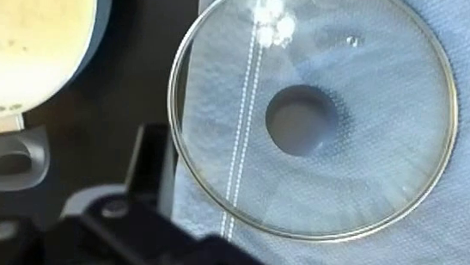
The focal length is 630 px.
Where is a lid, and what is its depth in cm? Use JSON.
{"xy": [315, 74], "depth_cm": 57.4}
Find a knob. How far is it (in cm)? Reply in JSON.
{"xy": [300, 122], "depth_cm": 53.3}
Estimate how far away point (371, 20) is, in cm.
55.1
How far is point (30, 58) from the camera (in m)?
0.658
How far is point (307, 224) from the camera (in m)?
0.615
